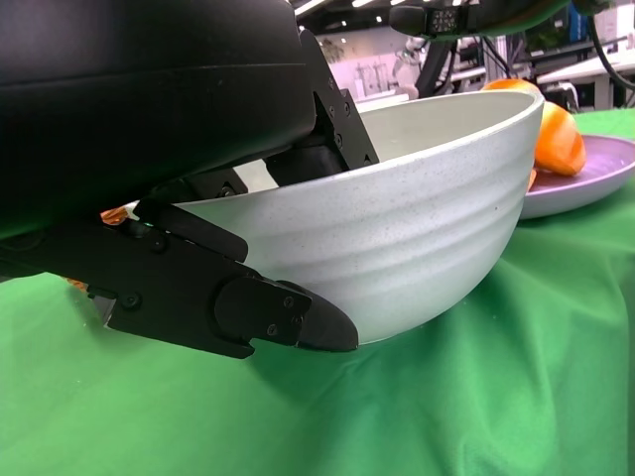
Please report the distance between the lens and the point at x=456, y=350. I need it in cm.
I'd say 17.3 cm.
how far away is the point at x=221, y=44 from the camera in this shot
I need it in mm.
That's 78 mm.
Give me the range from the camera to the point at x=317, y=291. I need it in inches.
It's 5.6 in away.
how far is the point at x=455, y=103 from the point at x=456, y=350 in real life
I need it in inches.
Around 6.6 in, point to point.
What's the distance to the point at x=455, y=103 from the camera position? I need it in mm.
258 mm, roughly.
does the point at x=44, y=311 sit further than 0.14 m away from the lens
Yep
